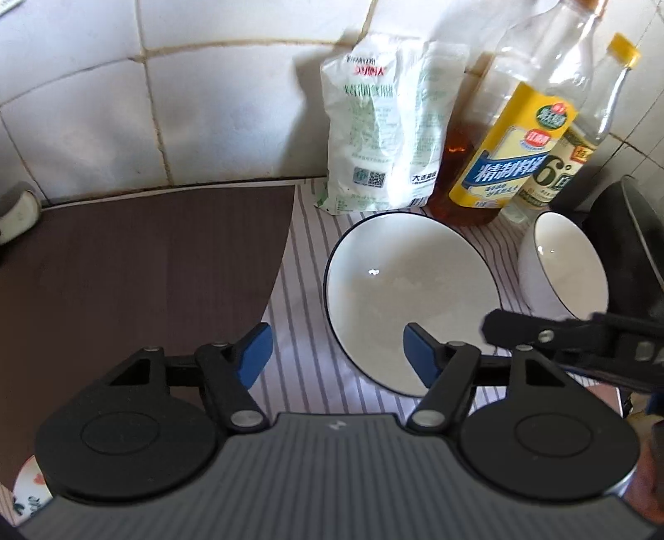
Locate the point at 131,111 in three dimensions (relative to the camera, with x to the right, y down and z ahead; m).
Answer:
(-0.155, -0.111, 0.179)

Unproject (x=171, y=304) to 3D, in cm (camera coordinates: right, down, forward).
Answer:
(-12.0, 3.4, 20.3)

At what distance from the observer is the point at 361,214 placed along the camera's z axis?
0.275m

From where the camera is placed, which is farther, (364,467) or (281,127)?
(281,127)

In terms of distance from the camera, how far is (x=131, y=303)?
19.5cm

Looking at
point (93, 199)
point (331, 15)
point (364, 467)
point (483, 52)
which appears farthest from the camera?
point (93, 199)

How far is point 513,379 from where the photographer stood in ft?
0.229

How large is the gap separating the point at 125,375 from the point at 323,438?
62 millimetres

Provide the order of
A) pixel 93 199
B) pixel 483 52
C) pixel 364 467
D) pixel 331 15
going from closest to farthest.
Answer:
pixel 364 467 < pixel 331 15 < pixel 483 52 < pixel 93 199

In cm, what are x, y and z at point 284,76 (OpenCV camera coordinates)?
(-3.6, -13.0, 19.4)

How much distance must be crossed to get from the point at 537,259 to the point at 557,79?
15.1cm

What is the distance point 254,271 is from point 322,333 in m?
0.069

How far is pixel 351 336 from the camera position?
6.58 inches

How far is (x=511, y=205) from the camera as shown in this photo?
30.5 centimetres

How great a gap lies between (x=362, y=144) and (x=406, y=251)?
8.2cm

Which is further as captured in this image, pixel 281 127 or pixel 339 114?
pixel 281 127

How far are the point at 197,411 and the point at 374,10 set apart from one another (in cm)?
22.9

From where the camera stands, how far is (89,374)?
16.2 centimetres

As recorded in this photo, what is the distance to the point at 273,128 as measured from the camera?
0.770 feet

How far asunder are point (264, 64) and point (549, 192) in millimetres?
298

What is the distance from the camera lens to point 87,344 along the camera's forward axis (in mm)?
171

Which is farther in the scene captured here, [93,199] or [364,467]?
[93,199]

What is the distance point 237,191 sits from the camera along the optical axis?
261 millimetres
